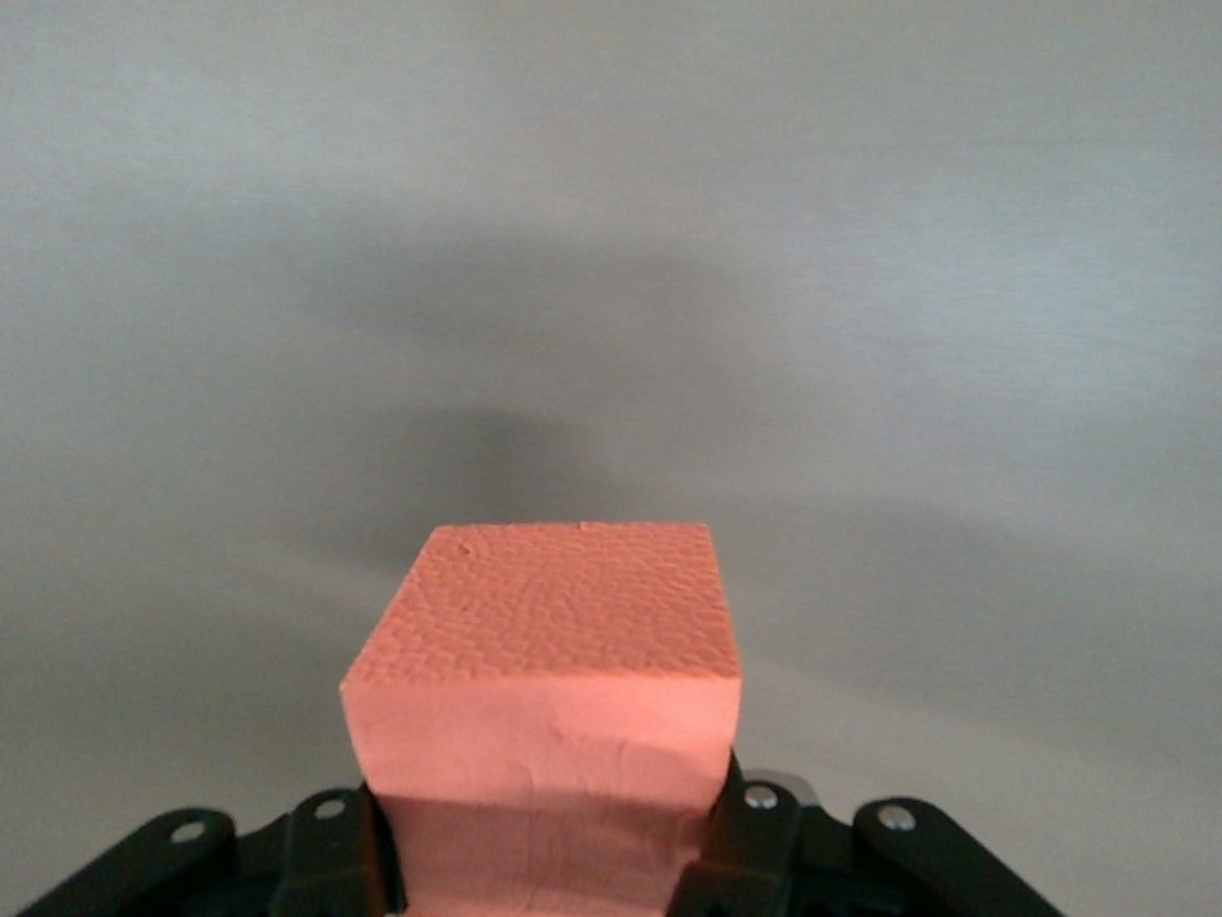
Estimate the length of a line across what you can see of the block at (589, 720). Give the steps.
Real span ≈ 5.9 cm
Edge pixels: (348, 720), (736, 720)
Span in pixels = 736 - 348 = 388 px
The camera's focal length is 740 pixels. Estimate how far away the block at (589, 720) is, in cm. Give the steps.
Distance from the camera = focal length × real span / span in pixels = 740 × 5.9 / 388 = 11.3 cm
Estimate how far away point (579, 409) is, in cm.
27.8
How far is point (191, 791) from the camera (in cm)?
35.0
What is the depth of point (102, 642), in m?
0.336
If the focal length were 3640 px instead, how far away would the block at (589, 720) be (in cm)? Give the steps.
Distance from the camera = focal length × real span / span in pixels = 3640 × 5.9 / 388 = 55.4 cm
